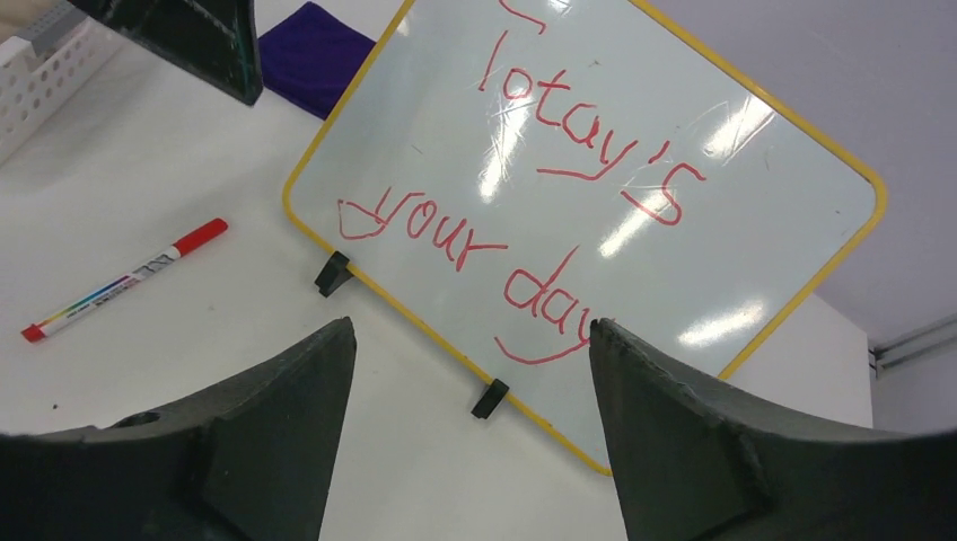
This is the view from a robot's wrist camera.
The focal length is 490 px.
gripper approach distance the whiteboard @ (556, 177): 190 mm
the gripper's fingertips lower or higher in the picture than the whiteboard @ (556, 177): lower
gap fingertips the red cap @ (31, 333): 309 mm
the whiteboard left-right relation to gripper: right
